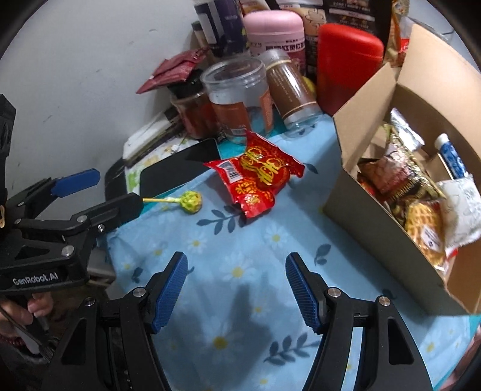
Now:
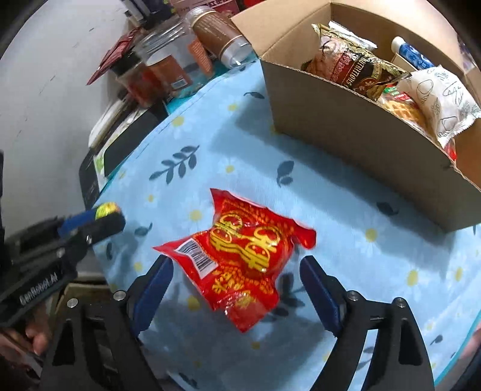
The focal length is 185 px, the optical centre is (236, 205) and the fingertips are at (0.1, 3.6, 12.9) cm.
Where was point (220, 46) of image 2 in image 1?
[288, 108]
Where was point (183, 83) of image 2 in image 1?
[243, 132]
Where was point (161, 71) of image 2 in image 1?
[225, 114]
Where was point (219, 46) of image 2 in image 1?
[288, 107]
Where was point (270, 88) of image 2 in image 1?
[337, 185]
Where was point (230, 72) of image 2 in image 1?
[290, 134]
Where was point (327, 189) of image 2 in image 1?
[349, 273]
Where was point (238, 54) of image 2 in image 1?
[301, 119]
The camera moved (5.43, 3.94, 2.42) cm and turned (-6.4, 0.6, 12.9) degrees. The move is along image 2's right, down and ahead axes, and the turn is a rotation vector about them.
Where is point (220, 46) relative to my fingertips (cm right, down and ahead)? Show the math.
Same point in image 1: (288, 108)
Lens distortion: too large to triangulate
Estimated depth: about 17.4 cm
Right of the camera: about -2.1 cm
Down from the camera: about -20.6 cm
From the fingertips = (right, down, depth) - fingertips = (-2.1, -20.6, 17.4) - (0.1, 3.6, 12.9) = (-2.2, -24.2, 4.5) cm
Is that point where the fingertips would close? no
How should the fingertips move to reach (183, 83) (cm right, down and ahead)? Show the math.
Same point in image 1: (243, 132)
Lens distortion: too large to triangulate
Estimated depth: about 20.9 cm
Right of the camera: about -7.4 cm
Down from the camera: about -17.0 cm
From the fingertips = (right, down, depth) - fingertips = (-7.4, -17.0, 20.9) - (0.1, 3.6, 12.9) = (-7.5, -20.6, 8.0) cm
Is that point where the fingertips would close? no
